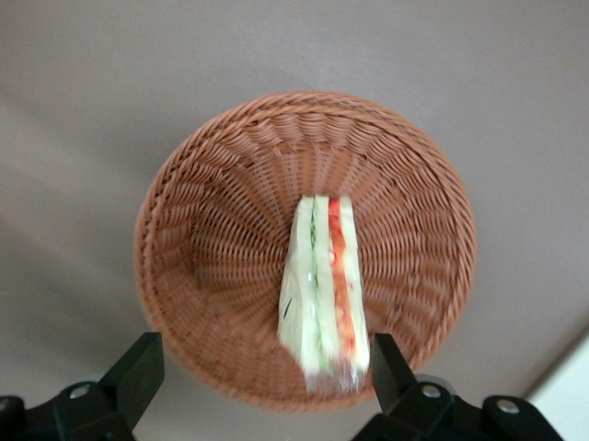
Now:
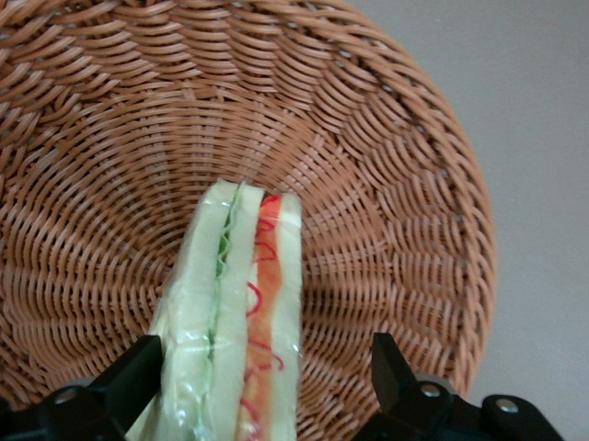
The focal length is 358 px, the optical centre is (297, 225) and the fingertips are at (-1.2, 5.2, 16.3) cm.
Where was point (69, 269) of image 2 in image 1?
[234, 263]
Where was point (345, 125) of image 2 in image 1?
[368, 149]
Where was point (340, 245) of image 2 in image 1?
[380, 217]
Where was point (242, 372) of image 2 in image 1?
[333, 291]
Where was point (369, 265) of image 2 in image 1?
[399, 224]
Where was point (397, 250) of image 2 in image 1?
[414, 212]
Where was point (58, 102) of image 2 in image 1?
[213, 176]
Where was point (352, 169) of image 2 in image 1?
[377, 172]
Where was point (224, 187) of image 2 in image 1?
[306, 201]
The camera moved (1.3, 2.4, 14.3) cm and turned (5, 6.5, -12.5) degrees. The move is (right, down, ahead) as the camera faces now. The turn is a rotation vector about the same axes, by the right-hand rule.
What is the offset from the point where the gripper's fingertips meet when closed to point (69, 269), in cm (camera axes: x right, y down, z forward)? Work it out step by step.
Same point in image 1: (234, 263)
Lens distortion: small
With the camera's turn undone = (234, 263) rotated by (-5, -6.5, 12.5) degrees = (180, 277)
Disparity in x = 180 - 69 = 111 px
Pixels from centre = 180 - 297 = -117 px
Depth = (focal length * move right - pixels from centre * move ahead) / disparity = (358 * 1.3 - (-117) * 14.3) / 111 = (465.4 - (-1673.1)) / 111 = 2138.5 / 111 = 19.3 cm
Right of the camera = (x - centre x) * depth / focal length = (69 - 297) * 19.3 / 358 = -12.3 cm
Down from the camera = (y - centre y) * depth / focal length = (269 - 225) * 19.3 / 358 = 2.4 cm
From the fingertips = (right, down, depth) - fingertips = (-12.3, 2.4, 19.3) - (-1.2, 5.2, 16.3) = (-11.1, -2.8, 3.0) cm
Would the fingertips close on that exact spot? no
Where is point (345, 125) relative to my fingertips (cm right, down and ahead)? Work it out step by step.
Same point in image 1: (368, 149)
Lens distortion: small
With the camera's turn undone = (368, 149) rotated by (-5, -6.5, 12.5) degrees = (337, 194)
Disparity in y = 194 - 125 = 69 px
Pixels from centre = 194 - 225 = -31 px
Depth = (focal length * move down - pixels from centre * move ahead) / disparity = (358 * 2.4 - (-31) * 14.3) / 69 = (859.2 - (-443.3)) / 69 = 1302.5 / 69 = 18.9 cm
Right of the camera = (x - centre x) * depth / focal length = (345 - 297) * 18.9 / 358 = 2.5 cm
Down from the camera = (y - centre y) * depth / focal length = (125 - 225) * 18.9 / 358 = -5.3 cm
From the fingertips = (right, down, depth) - fingertips = (2.5, -5.3, 18.9) - (-1.2, 5.2, 16.3) = (3.7, -10.5, 2.6) cm
Would the fingertips close on that exact spot? no
